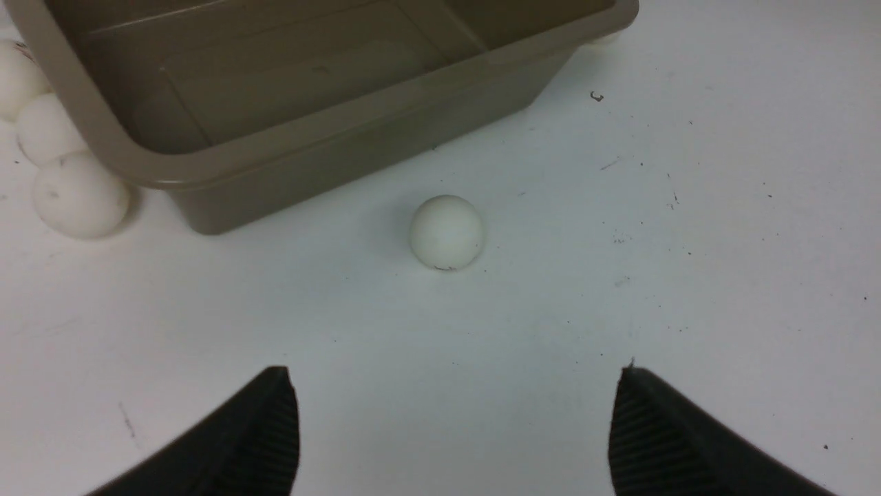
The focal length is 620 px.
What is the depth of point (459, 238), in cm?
31.3
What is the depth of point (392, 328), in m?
0.312
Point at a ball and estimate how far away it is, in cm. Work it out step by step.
Pixel: (448, 235)
Opposite edges: (409, 232), (484, 232)
Apparent size = 484 - 409 = 75 px
True size ~ 3.9 cm
Distance = focal length * true size / apparent size = 620 * 3.9 / 75 = 32.2 cm
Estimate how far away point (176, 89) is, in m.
0.360
